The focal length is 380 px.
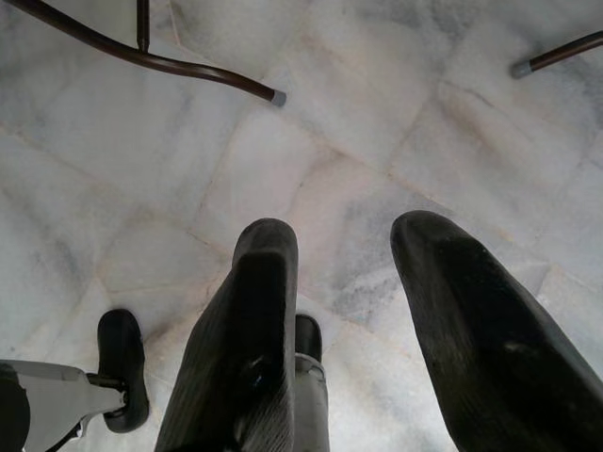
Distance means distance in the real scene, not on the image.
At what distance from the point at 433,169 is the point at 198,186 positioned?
16.38 inches

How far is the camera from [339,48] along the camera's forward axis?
698mm

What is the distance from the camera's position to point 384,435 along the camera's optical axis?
61.0 cm

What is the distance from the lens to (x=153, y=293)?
0.654 m

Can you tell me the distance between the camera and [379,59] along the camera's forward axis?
0.692 m

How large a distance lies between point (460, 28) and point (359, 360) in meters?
0.621

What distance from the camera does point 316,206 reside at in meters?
0.661

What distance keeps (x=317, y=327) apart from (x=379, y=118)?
0.381 meters

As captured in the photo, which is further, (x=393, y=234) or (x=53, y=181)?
(x=53, y=181)

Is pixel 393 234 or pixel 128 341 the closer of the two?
pixel 393 234

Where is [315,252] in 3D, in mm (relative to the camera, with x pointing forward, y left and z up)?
(650, -22, -50)

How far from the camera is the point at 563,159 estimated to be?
0.662 metres

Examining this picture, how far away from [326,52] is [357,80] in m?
0.080

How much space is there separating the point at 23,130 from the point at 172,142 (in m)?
0.296

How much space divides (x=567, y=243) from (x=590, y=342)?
0.165 meters

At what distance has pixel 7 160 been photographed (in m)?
0.706

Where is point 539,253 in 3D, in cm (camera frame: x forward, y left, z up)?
(64.3, -40.4, -5.2)

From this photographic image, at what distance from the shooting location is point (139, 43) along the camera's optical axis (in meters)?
0.552

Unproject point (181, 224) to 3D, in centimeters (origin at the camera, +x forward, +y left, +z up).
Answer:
(66.8, 21.3, -0.2)

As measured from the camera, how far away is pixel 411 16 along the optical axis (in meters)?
0.700
